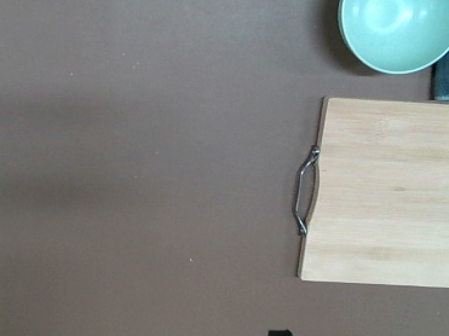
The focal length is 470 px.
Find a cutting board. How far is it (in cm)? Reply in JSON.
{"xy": [406, 206], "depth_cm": 58.1}
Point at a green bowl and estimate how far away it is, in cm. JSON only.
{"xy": [403, 12], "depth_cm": 52.0}
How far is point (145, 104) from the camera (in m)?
0.555
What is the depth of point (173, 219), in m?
0.592
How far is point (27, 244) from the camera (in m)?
0.599
